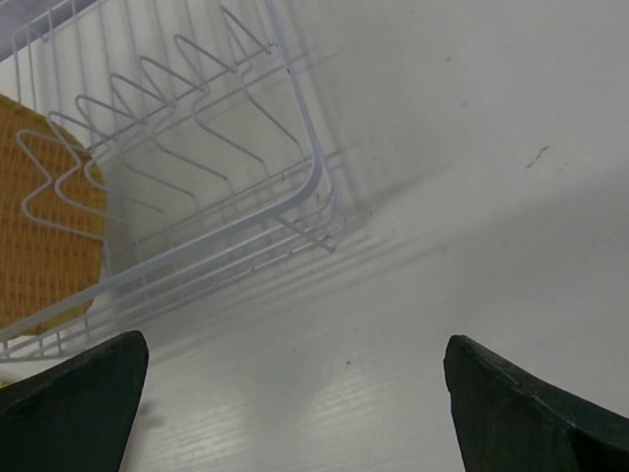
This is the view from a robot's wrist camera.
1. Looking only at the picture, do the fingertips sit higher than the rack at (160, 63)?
No.
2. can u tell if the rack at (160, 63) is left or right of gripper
Going by the photo, left.
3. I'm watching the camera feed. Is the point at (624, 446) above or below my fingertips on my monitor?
In the picture, the point at (624, 446) is below the fingertips.
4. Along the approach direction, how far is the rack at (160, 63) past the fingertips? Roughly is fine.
Still 38 cm.
